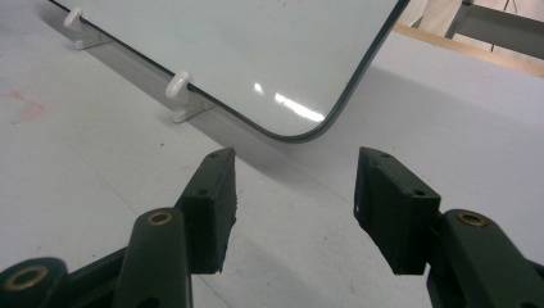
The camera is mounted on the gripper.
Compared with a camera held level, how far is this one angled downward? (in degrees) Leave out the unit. 46
